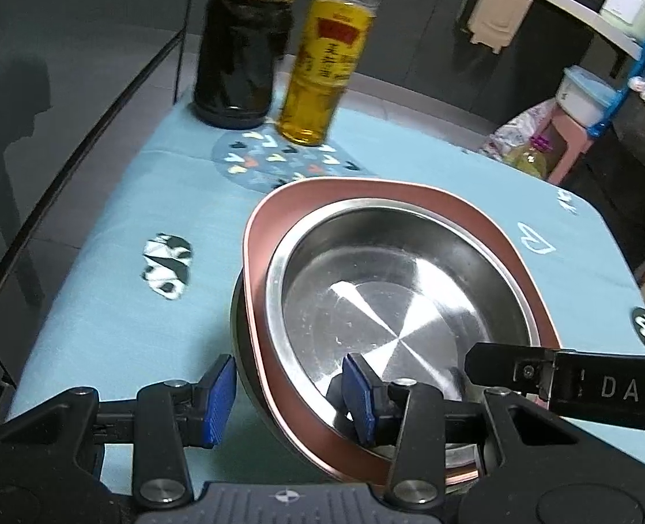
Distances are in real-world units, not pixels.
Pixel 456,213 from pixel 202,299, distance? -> 160 millimetres.
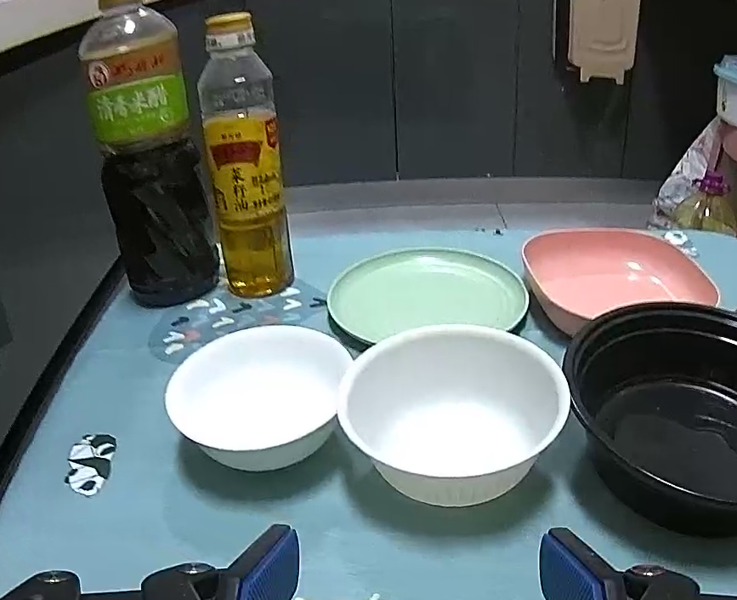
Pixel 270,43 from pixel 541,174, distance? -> 881 millimetres.
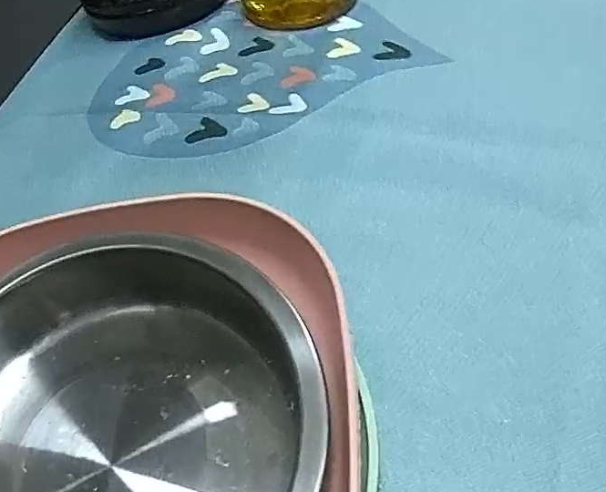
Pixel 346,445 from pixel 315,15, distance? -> 222 millimetres.
